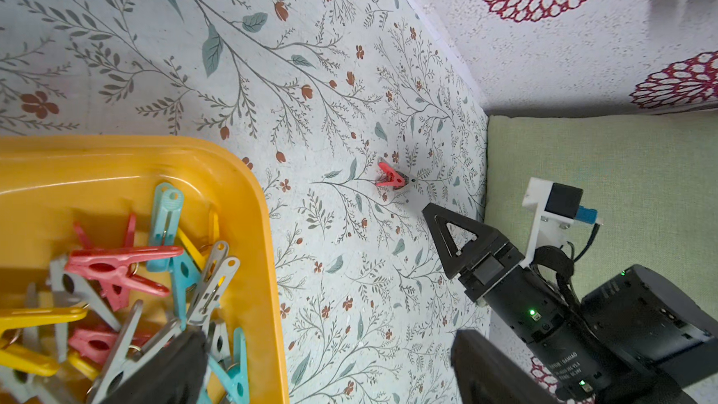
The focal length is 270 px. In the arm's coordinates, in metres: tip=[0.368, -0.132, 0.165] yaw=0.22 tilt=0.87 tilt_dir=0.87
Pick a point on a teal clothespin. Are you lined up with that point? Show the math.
Teal clothespin: at (168, 197)
Going straight down, the gripper lands at: (196, 265)
Gap right in the picture ~ -0.022 m
Gap up in the picture ~ 0.048 m
Picture right, in the arm's axes = (cos(yaw), sin(yaw)) = (cos(0.22), sin(0.22)) = (0.976, 0.218)
Picture up, in the arm's axes = (-sin(yaw), cos(yaw)) = (-0.218, 0.976)
Move = gap right * picture right + gap up * picture up = -0.022 * (0.976, 0.218) + 0.048 * (-0.218, 0.976) = (-0.032, 0.042) m
Target = tip + move = (0.368, -0.132) + (-0.032, 0.042) = (0.336, -0.090) m
Length of the move = sqrt((-0.032)**2 + 0.042**2) = 0.053 m
Lined up (within 0.02 m)? 0.053 >= 0.02, so no
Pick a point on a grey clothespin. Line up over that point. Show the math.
Grey clothespin: at (72, 291)
Going straight down, the gripper lands at: (196, 265)
Gap right in the picture ~ -0.067 m
Gap up in the picture ~ -0.002 m
Picture right, in the arm's axes = (cos(yaw), sin(yaw)) = (cos(0.22), sin(0.22)) = (0.976, 0.218)
Picture up, in the arm's axes = (-sin(yaw), cos(yaw)) = (-0.218, 0.976)
Move = gap right * picture right + gap up * picture up = -0.067 * (0.976, 0.218) + (-0.002) * (-0.218, 0.976) = (-0.065, -0.017) m
Target = tip + move = (0.368, -0.132) + (-0.065, -0.017) = (0.303, -0.149) m
Length of the move = sqrt((-0.065)**2 + (-0.017)**2) = 0.067 m
Already lined up (within 0.02 m)? 0.067 >= 0.02, so no
